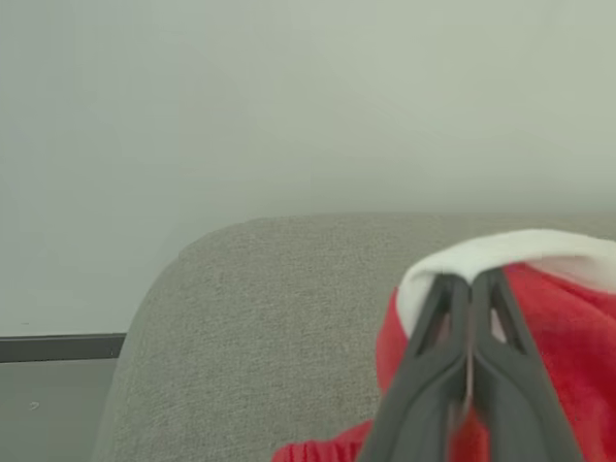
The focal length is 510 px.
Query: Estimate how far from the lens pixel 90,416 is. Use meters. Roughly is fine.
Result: 0.58 m
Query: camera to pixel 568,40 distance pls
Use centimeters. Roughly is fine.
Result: 35 cm
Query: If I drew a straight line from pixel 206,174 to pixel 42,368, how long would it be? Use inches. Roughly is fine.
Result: 12 in
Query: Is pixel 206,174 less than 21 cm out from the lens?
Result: no
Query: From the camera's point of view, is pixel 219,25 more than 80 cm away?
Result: no
